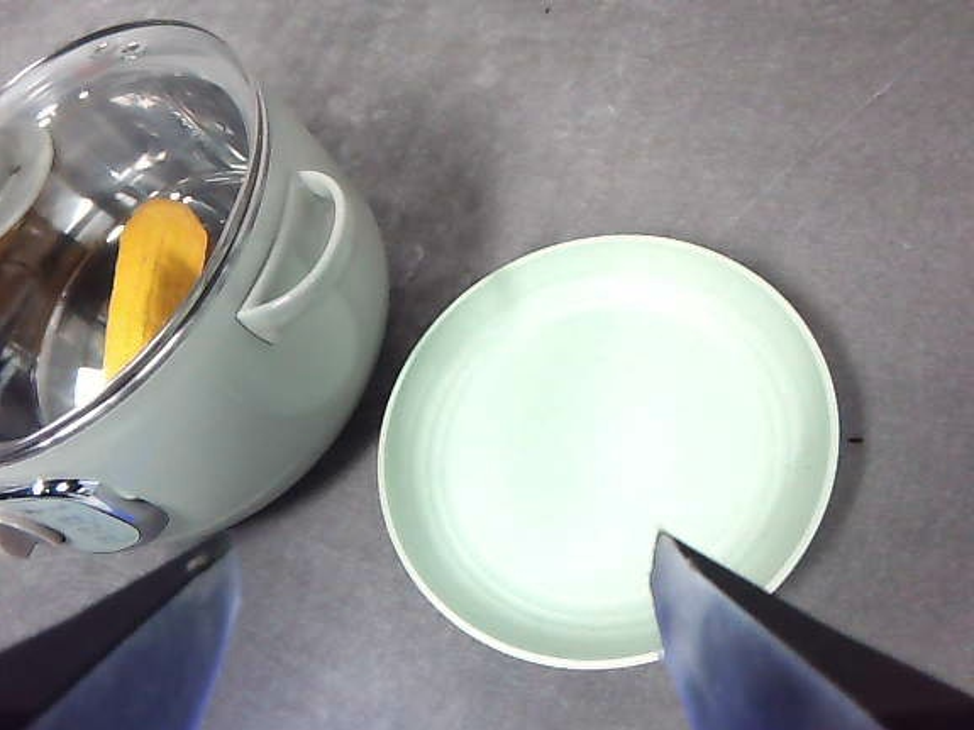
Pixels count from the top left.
- So is the corn at (x=158, y=282) left of the fingers, or right of them?
- left
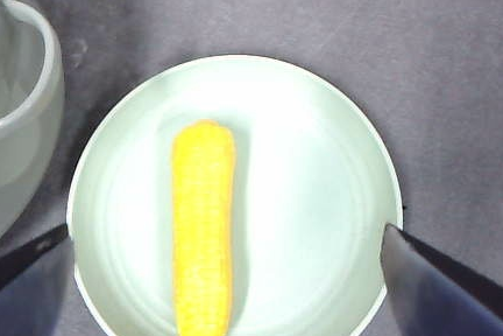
- So is the corn left of the fingers, or right of them?
- left
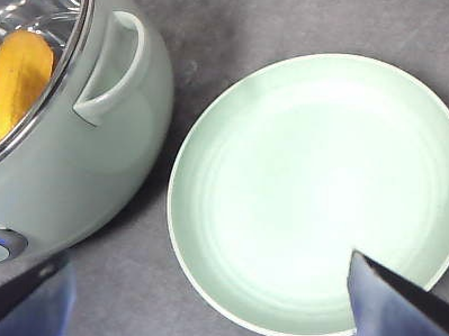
- So is the corn at (x=20, y=89) left of the fingers, or right of them?
- left
